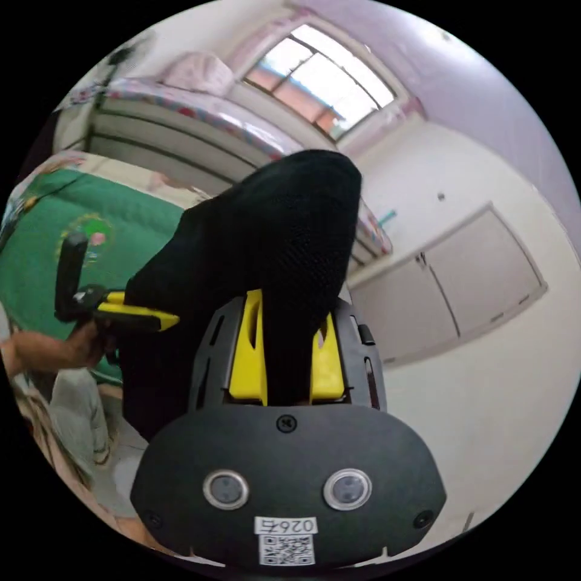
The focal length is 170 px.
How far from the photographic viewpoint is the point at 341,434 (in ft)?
0.135

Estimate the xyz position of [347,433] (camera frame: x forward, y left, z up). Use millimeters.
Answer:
(41, -17, -43)

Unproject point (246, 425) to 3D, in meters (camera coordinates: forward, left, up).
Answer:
(0.043, 0.015, -0.041)

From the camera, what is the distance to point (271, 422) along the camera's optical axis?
4.5cm

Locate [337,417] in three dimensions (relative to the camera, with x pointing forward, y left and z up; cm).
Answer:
(4.5, -1.4, -3.9)

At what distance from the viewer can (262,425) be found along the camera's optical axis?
44mm

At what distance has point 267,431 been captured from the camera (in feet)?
0.139

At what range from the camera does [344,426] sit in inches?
1.69

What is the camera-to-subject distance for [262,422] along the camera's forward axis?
0.145ft

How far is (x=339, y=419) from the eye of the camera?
1.77 inches

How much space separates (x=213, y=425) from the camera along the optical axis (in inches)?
1.66

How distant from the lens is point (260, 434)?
1.62 inches
